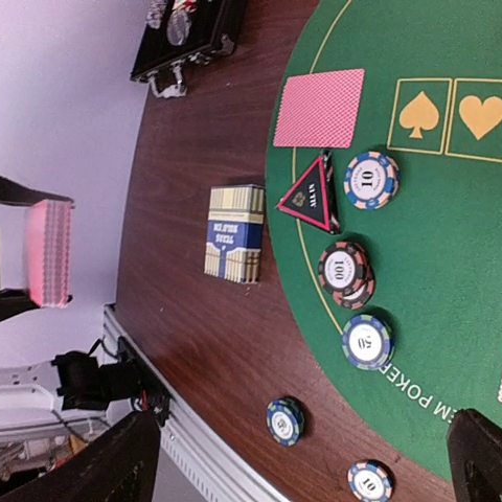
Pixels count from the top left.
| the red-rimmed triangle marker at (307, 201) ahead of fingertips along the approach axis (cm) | 20.9 |
